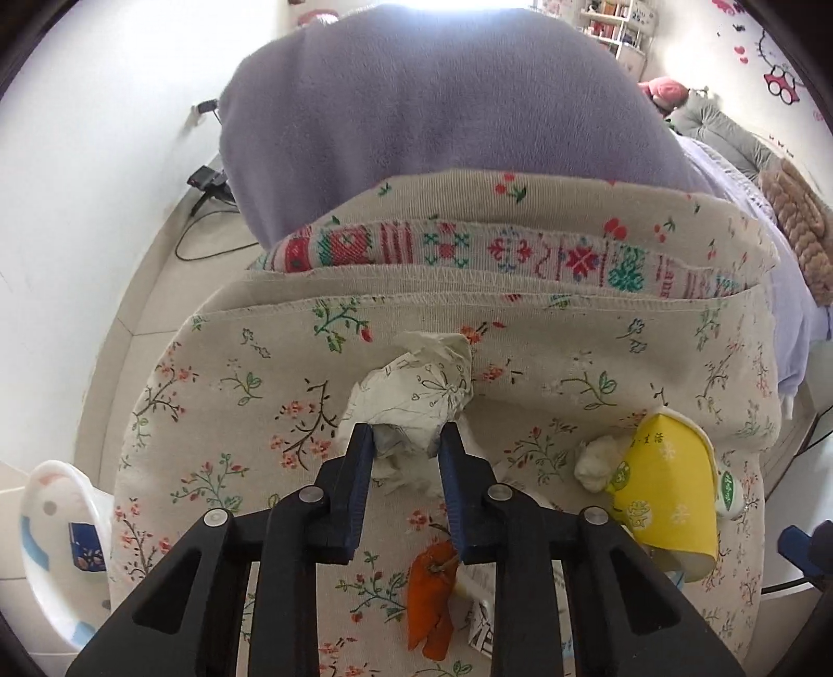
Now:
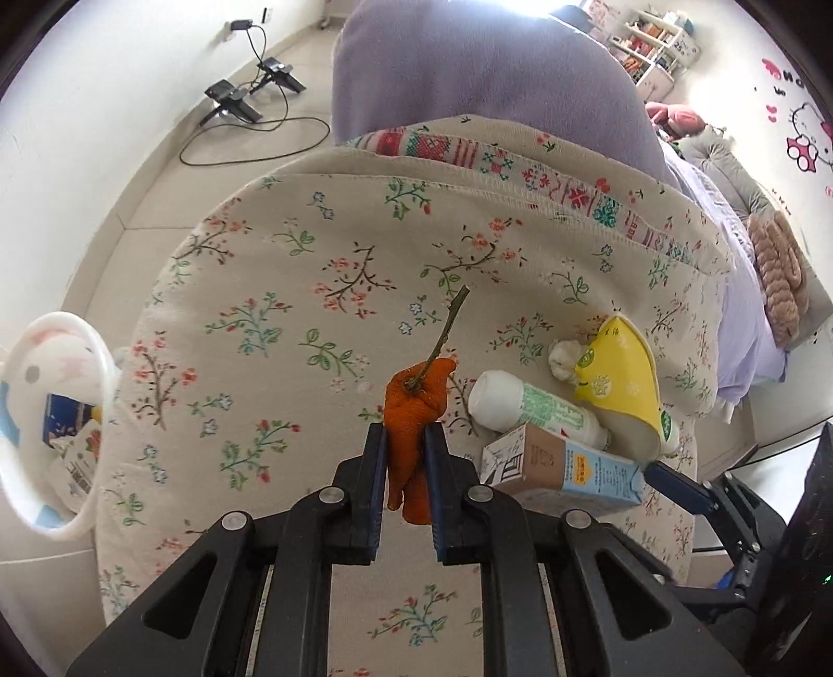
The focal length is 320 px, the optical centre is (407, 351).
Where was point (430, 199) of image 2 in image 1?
[367, 320]
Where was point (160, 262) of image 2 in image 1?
hidden
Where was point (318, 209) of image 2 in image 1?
[252, 348]
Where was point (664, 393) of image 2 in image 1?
[722, 448]
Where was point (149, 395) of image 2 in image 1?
[136, 559]
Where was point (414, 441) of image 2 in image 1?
moved
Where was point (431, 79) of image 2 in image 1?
[327, 143]
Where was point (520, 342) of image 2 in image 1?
[536, 457]
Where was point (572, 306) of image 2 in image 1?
[597, 411]
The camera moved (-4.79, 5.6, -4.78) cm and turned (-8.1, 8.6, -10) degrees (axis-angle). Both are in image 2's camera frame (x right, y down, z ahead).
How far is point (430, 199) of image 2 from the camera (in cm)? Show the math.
Match in image 1: (367, 320)
Lens distortion: too large to triangulate
Estimated depth ≈ 18.0 cm
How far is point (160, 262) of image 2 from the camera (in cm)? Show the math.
Match in image 1: hidden, so can't triangulate
Estimated depth ≈ 49.0 cm
